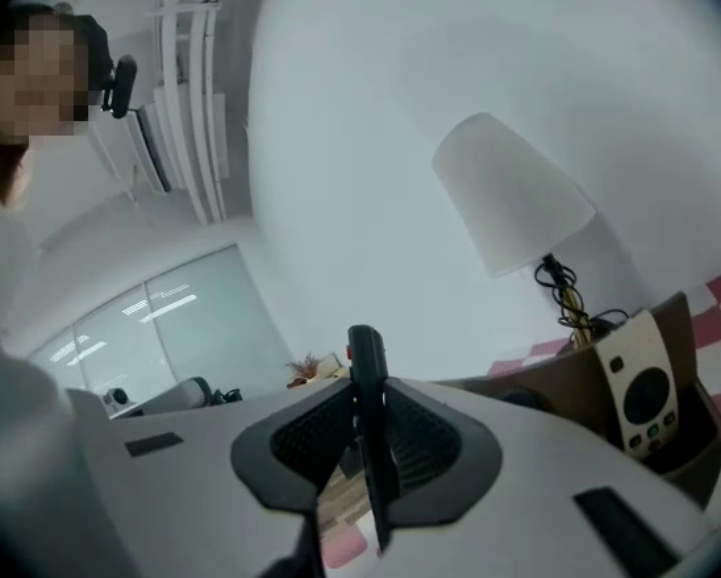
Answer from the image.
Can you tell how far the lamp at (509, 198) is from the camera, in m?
0.162 m.
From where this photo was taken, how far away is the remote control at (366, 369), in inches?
4.2 in.
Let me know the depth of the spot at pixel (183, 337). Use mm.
1481 mm.
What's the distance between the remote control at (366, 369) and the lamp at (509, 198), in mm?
210 mm.
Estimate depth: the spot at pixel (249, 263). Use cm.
193.7 cm.
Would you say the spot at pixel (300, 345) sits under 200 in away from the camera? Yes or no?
Yes.
